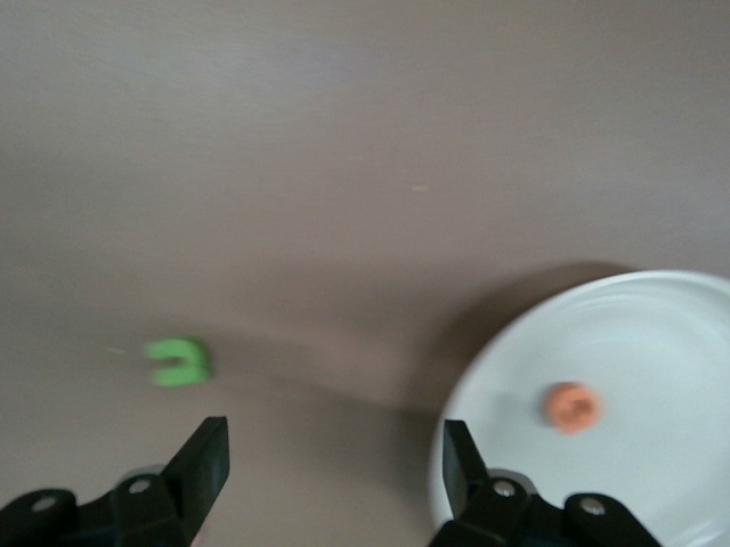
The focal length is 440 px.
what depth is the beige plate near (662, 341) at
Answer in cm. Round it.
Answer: 23 cm
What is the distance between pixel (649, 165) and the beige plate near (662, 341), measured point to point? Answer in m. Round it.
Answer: 0.09 m
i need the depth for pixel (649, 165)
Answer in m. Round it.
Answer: 0.22 m
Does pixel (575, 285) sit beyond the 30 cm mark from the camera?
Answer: No
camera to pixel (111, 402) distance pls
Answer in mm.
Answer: 224 mm
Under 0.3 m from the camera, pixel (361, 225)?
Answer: Yes
